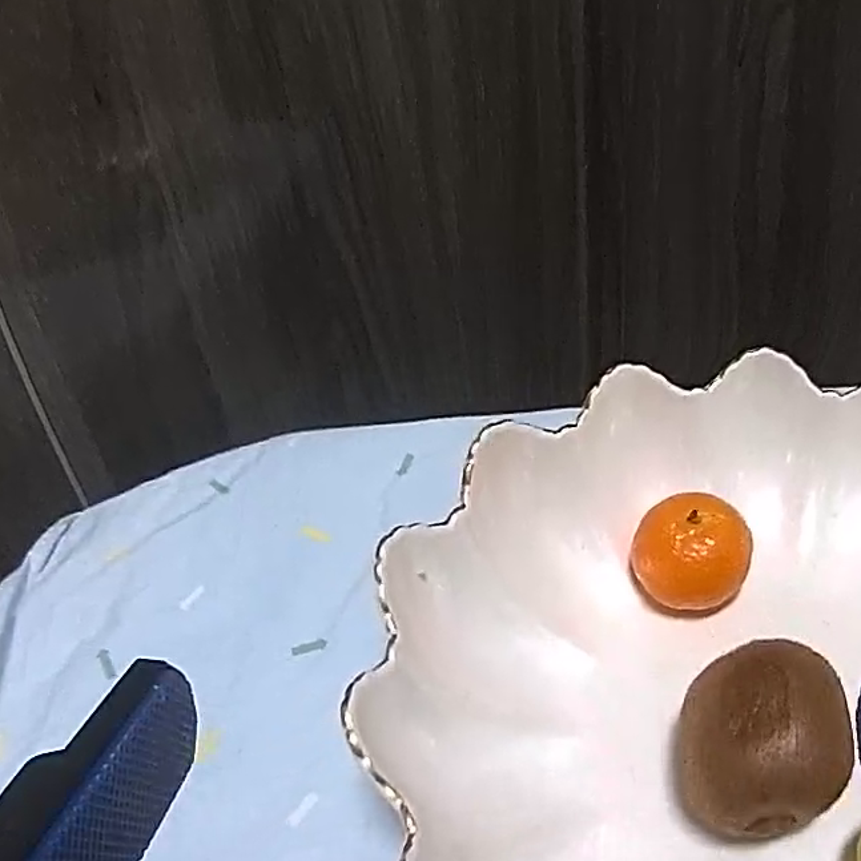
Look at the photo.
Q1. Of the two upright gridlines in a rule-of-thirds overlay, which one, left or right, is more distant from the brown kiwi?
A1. left

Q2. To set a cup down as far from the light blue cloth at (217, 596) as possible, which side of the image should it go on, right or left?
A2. right

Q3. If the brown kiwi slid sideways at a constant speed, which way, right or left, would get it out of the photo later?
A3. left

